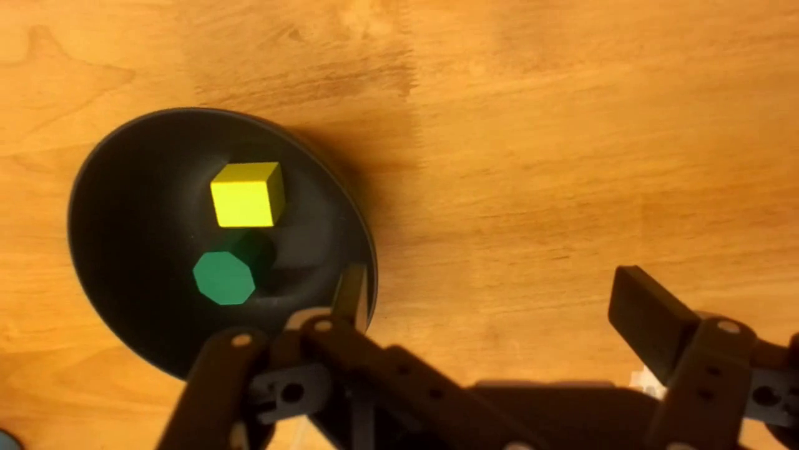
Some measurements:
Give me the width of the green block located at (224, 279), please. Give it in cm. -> 3.2 cm or so.
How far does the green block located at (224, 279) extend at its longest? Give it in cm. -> Looks like 5.2 cm.
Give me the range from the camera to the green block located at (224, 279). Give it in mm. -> 281 mm, roughly.
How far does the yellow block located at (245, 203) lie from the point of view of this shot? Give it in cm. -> I'd say 26.9 cm.
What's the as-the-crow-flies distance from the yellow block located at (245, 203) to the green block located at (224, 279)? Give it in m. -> Straight line: 0.050 m.
